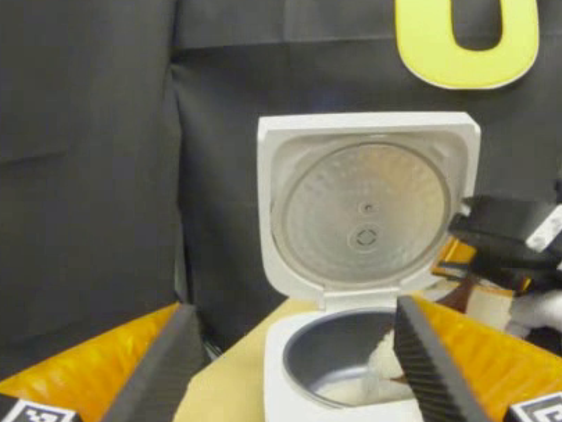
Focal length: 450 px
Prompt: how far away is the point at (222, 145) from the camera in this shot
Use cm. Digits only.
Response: 106.4

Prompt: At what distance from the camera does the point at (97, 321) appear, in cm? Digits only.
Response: 90.2

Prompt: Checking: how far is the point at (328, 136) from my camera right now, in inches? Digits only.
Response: 18.3

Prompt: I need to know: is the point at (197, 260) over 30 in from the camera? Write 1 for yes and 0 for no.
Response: 1

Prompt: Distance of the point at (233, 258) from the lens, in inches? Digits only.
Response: 45.8

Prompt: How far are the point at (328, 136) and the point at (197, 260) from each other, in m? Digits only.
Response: 0.836

